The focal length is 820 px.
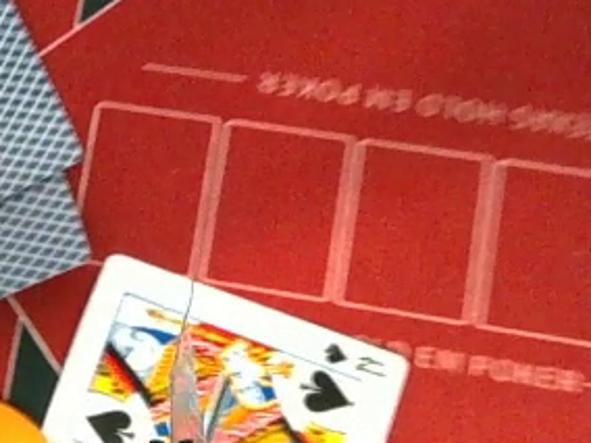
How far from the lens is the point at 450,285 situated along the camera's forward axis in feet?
0.745

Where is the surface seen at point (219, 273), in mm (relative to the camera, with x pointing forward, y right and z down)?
(224, -21, 14)

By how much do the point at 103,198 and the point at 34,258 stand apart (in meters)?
0.026

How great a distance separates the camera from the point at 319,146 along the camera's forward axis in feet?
0.754

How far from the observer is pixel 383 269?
8.92 inches

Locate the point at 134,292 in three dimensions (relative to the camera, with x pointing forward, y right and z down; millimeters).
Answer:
(222, -45, 19)

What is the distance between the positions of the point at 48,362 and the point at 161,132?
72 millimetres

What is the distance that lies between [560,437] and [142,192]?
0.128m

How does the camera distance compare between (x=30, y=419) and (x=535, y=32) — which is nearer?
(x=30, y=419)

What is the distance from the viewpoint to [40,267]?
213 mm

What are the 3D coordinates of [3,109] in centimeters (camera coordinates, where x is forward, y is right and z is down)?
(22.4, -8.3, -3.2)

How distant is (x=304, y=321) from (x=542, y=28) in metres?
0.104

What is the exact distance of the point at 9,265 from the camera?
0.701 ft

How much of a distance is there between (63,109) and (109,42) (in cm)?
2.3

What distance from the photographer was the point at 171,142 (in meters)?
0.228

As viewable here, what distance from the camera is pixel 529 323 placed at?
0.227 meters

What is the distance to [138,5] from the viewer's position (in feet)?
0.761

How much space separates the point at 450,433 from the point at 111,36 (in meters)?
0.143

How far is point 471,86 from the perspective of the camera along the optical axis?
23.4 centimetres
